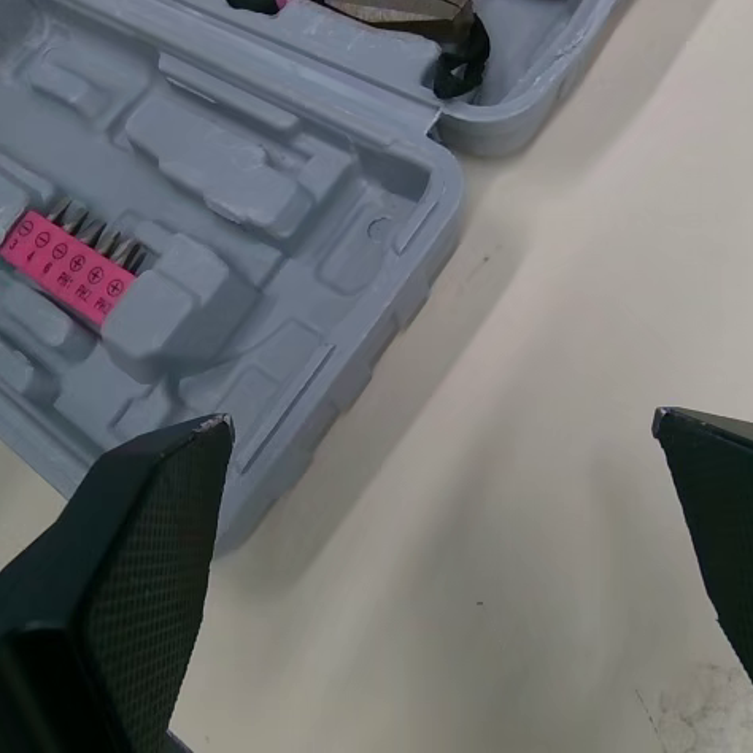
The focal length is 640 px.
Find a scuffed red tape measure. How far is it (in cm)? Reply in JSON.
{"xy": [61, 264], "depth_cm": 17.2}
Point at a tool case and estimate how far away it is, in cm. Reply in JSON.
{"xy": [274, 169], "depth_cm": 17.0}
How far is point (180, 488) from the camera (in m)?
0.078
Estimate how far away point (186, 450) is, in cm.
8.1
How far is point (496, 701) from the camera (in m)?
0.130
